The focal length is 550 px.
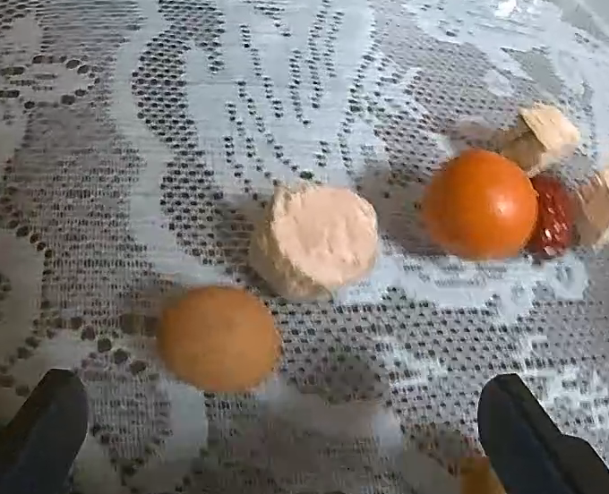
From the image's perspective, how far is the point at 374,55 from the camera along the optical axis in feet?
0.691

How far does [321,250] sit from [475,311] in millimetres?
60

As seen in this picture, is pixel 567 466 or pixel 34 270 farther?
pixel 34 270

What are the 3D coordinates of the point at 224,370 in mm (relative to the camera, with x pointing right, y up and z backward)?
(-18, -28, -121)

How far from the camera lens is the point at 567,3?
0.873 feet

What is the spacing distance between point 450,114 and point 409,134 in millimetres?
23

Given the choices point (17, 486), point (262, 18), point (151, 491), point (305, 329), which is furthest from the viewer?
point (262, 18)

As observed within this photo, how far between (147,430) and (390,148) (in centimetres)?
12.3

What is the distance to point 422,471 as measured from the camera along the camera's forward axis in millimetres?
142

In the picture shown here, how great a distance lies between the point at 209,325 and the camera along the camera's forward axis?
12.0 cm

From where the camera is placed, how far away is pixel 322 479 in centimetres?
13.7

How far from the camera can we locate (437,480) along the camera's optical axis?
142 millimetres

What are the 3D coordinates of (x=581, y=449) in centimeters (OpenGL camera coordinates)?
(4.8, -3.5, -8.3)

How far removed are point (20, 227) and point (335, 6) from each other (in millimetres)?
156

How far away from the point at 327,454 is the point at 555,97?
7.17 inches

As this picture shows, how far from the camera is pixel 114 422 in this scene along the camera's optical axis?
0.133m

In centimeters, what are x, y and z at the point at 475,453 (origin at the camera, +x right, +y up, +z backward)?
(5.0, -6.0, -14.7)

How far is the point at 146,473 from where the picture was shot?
0.129 meters

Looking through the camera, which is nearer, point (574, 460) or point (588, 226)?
point (574, 460)

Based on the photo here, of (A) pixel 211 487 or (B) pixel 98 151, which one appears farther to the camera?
(B) pixel 98 151

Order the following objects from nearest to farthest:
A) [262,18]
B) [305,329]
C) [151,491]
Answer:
[151,491]
[305,329]
[262,18]

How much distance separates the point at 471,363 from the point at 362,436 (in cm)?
4.1

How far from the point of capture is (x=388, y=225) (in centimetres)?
17.6
